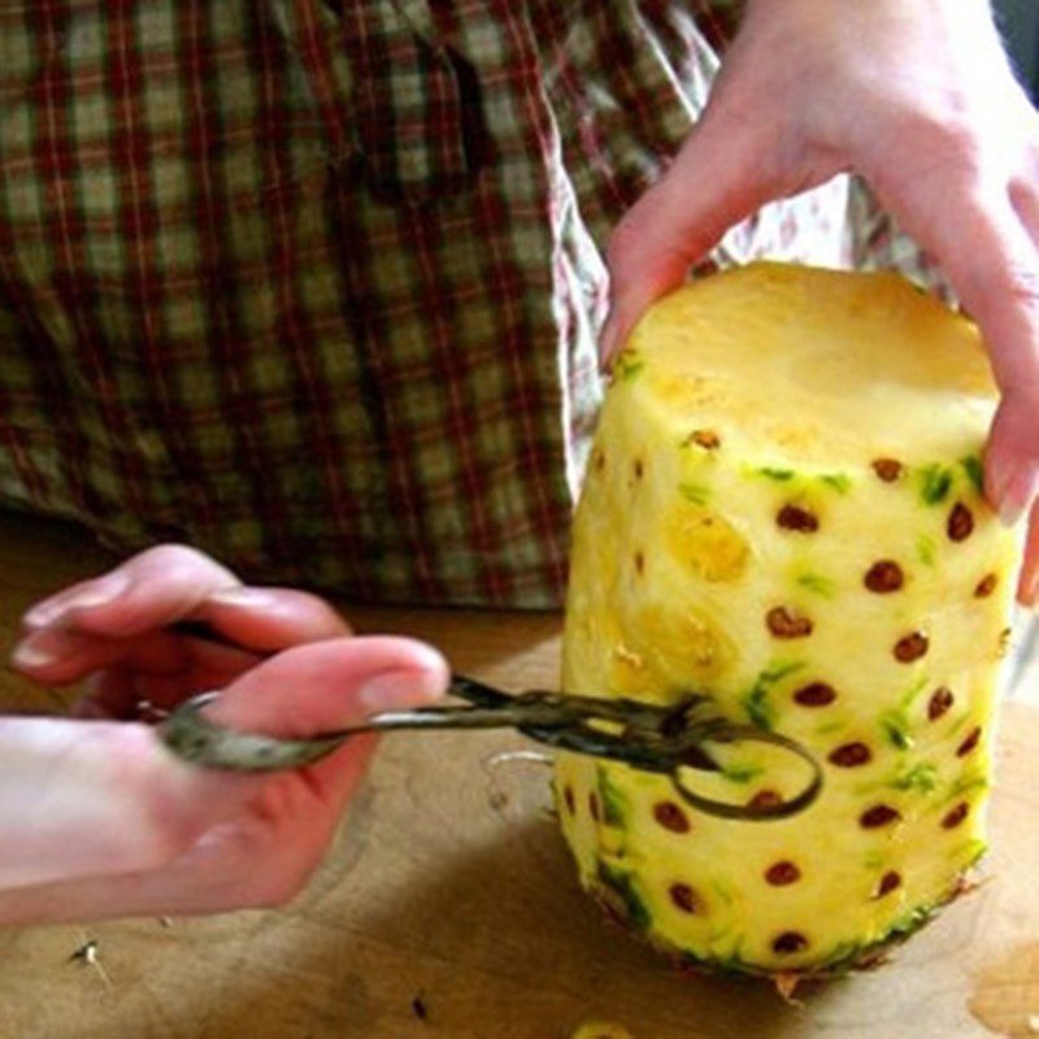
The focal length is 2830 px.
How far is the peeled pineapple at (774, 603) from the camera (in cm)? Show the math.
Edge pixels: (832, 271), (742, 971)
Real size ≈ 16.0 cm
Size in pixels = √((832 − 742)² + (971 − 271)²) = 706 px
Distance = focal length × real size / size in pixels = 2830 × 16.0 / 706 = 64.1 cm
